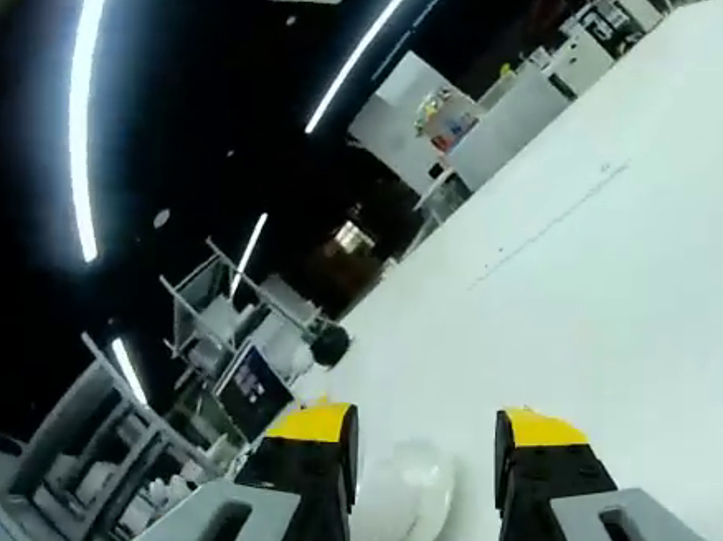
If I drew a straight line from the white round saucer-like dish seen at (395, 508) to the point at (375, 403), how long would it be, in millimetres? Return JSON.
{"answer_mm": 249}
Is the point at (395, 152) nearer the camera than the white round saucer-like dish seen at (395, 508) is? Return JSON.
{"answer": false}
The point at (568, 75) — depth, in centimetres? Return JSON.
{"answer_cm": 246.6}
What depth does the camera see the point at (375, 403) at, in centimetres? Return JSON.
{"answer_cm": 50.7}
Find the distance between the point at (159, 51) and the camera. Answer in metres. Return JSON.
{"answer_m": 1.567}
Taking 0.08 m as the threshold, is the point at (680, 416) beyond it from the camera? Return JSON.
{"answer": true}
